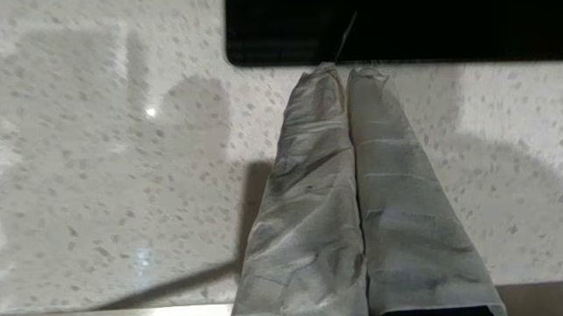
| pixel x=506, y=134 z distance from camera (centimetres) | 26.4 |
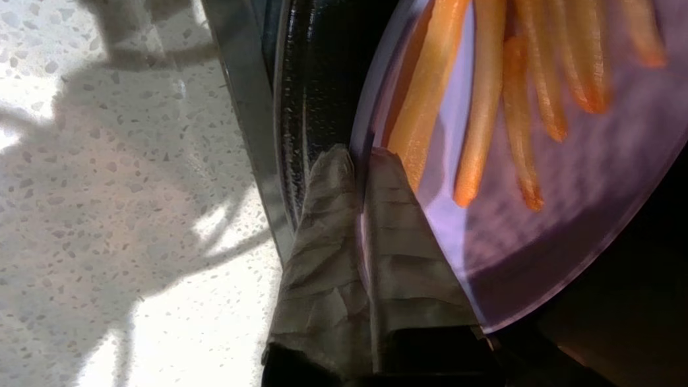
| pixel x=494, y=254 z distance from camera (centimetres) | 23.5 |
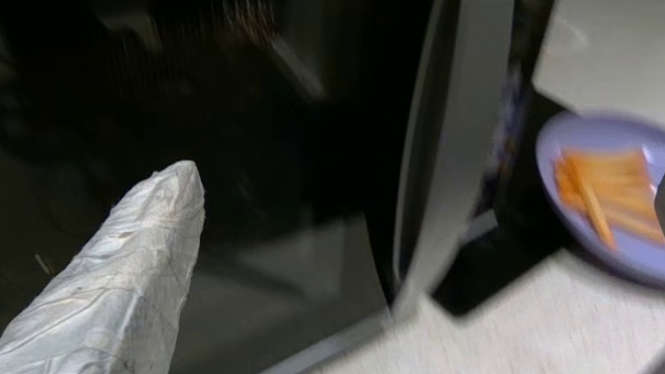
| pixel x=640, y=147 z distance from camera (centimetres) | 53.4 |
